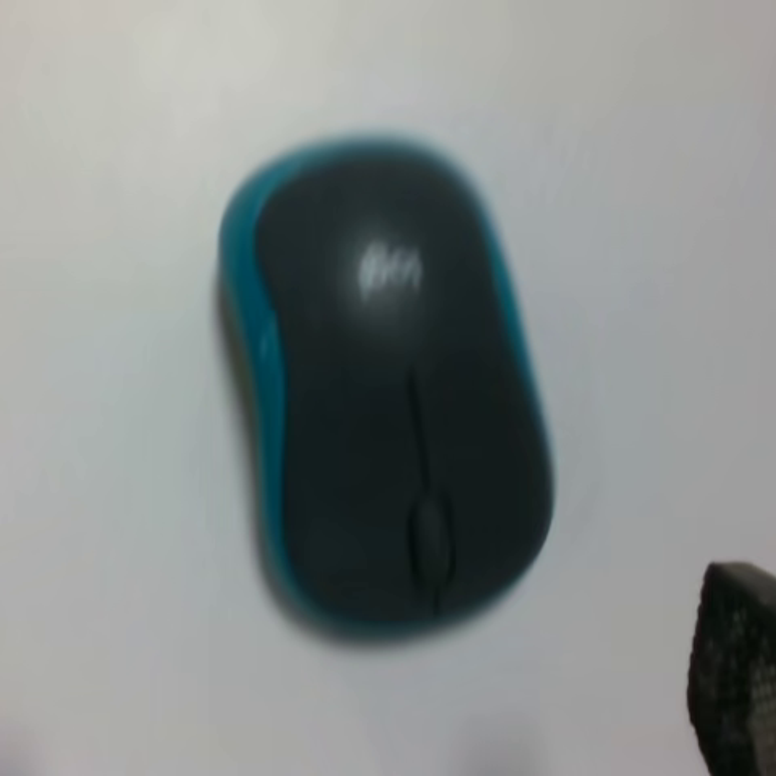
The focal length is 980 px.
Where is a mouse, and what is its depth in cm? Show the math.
Pixel: (403, 440)
Edge pixels: (347, 141), (427, 624)
Size in the image = √((427 - 347)² + (624 - 141)²) = 490 px
True size ≈ 9.2 cm
Depth = focal length × true size / size in the image = 980 × 9.2 / 490 = 18.4 cm
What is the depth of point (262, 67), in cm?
21.2
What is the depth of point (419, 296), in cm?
17.5
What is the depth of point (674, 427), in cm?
21.8
